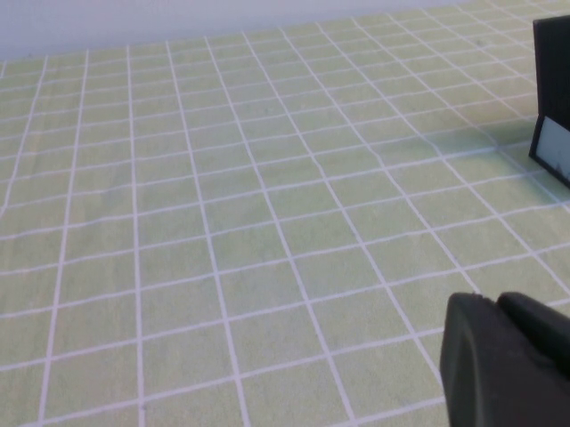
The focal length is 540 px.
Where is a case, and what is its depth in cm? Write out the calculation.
Pixel: (554, 89)
Edge pixels: (549, 19), (549, 172)
Span in pixels = 172 - 19 = 153 px
Actual span ≈ 10.9 cm
Distance from the camera = focal length × actual span / span in pixels = 540 × 10.9 / 153 = 38.5 cm
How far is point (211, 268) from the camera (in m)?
0.340
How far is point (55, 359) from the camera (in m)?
0.290
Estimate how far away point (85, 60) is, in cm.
64.2
